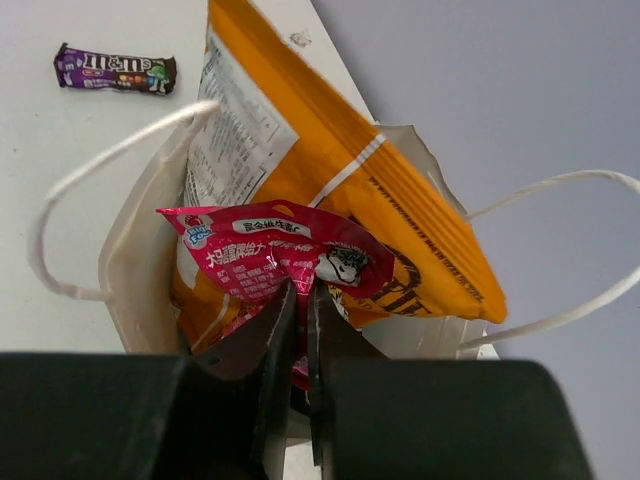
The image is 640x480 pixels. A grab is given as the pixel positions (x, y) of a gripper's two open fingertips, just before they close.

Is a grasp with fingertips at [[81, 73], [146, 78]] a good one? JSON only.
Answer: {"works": false, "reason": "too_narrow"}

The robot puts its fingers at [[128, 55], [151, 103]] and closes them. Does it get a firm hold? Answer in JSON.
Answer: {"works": true}

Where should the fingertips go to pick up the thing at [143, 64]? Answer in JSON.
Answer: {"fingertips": [[114, 52], [115, 101]]}

